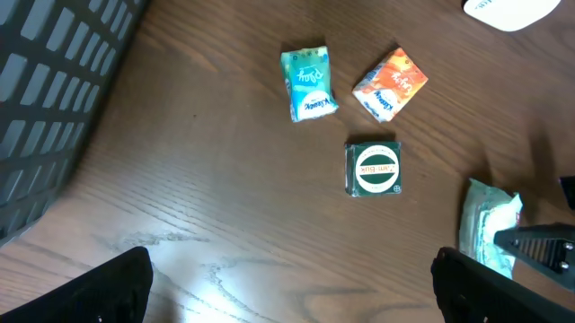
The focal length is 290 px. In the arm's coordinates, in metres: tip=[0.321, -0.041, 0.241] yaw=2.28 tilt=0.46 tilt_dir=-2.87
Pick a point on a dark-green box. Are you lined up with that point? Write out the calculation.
Dark-green box: pixel (372, 157)
Going straight down, the gripper lands at: (244, 181)
Offset right in the picture ≈ 0.145 m
Offset up in the picture ≈ 0.030 m
Picture right, in the arm's axes = (cos(yaw), sin(yaw)) = (cos(2.28), sin(2.28)) = (-0.651, 0.759)
Picture up, in the arm's axes = (-sin(yaw), cos(yaw)) = (-0.759, -0.651)
Move = offset right × picture right + offset up × picture up = 0.145 × (-0.651, 0.759) + 0.030 × (-0.759, -0.651) = (-0.117, 0.091) m
New position = tip + move = (0.321, -0.041) + (-0.117, 0.091) = (0.204, 0.050) m
Length of the move = √((-0.117)² + 0.091²) = 0.148 m
Lined up (within 0.02 m)? 0.148 ≥ 0.02, so no
